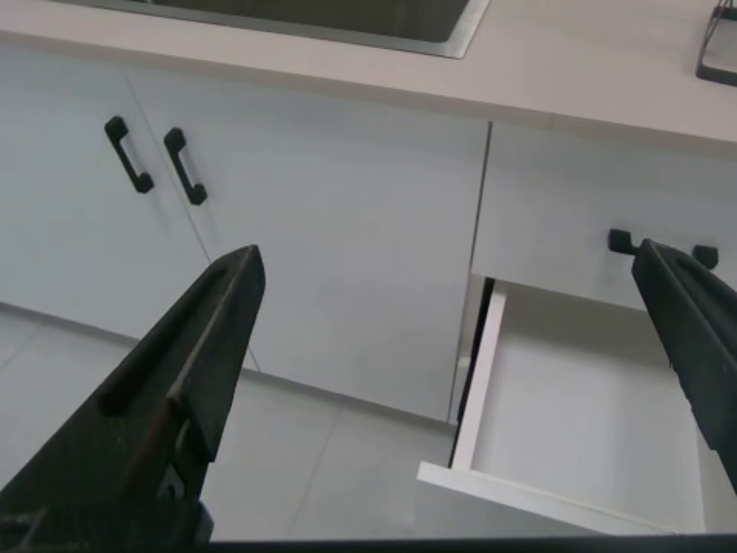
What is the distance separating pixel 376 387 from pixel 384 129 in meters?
0.576

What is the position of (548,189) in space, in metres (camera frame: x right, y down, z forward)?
(0.182, -0.088, 0.496)

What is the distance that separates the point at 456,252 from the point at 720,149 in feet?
0.971

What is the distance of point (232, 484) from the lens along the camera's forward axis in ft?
3.367

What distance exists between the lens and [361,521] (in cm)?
96.5

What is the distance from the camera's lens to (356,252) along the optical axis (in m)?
0.671

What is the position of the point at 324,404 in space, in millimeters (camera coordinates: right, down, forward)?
(-97, 284, 1124)

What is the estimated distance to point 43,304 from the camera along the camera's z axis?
1.125 m

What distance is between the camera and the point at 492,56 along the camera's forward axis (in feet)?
1.618

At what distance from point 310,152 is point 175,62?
154 mm

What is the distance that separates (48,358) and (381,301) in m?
0.933

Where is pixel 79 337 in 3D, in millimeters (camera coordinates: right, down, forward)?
(-699, 147, 1270)

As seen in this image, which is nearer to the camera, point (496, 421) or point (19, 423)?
point (496, 421)

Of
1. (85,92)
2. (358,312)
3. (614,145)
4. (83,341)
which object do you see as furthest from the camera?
(83,341)

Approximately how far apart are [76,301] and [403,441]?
0.728 m

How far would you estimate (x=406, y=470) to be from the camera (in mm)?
1020

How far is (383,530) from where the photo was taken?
3.113 feet

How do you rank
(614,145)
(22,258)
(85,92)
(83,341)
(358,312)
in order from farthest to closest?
(83,341)
(22,258)
(358,312)
(85,92)
(614,145)

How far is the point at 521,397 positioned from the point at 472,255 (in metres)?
0.241

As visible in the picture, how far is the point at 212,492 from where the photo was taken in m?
1.018

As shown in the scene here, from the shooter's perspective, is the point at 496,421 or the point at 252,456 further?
the point at 252,456

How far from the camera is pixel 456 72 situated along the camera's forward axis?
1.542ft

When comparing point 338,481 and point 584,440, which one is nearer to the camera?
point 584,440
